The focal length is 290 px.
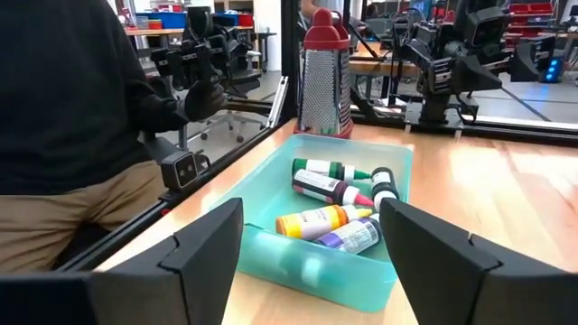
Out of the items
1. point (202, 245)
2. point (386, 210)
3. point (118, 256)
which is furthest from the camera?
point (118, 256)

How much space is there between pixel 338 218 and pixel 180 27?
12.612ft

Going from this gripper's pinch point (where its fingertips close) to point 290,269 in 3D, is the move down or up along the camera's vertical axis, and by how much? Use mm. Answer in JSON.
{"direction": "down", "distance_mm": 80}

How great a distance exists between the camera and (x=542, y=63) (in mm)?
450

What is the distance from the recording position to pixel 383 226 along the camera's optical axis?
10.5 cm

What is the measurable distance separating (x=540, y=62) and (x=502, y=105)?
3.823 meters

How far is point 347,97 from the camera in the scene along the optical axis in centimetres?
61.4

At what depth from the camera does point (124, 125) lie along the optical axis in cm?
76.0

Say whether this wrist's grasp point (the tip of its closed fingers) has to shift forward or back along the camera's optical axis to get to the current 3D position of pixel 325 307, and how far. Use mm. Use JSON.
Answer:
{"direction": "forward", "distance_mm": 148}

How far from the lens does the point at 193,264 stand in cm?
6.4

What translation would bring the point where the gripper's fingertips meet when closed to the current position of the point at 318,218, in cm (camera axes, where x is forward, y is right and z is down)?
(21.4, 2.3, 4.5)

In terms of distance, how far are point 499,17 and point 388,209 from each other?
54.0 cm

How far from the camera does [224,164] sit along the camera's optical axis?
1.733 ft

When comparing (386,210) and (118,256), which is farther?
(118,256)

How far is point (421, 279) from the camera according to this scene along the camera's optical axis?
0.264 ft

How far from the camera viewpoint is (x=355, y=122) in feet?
2.425

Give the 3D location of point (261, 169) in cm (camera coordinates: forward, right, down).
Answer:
(37.8, -3.4, 1.1)

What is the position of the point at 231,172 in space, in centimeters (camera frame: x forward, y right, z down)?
(50.5, -9.7, 2.1)

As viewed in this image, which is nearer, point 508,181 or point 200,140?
point 508,181

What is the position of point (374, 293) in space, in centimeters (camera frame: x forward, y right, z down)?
(24.0, 7.1, 11.0)

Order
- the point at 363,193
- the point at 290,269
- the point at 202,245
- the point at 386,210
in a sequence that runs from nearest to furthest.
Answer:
the point at 202,245
the point at 386,210
the point at 290,269
the point at 363,193

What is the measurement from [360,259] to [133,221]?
0.290 m

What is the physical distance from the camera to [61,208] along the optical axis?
67.6cm

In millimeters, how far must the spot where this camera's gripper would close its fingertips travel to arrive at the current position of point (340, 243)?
193

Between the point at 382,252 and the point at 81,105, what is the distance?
0.684 m

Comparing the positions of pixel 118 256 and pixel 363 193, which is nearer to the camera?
pixel 118 256

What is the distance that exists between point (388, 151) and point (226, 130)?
2.803 m
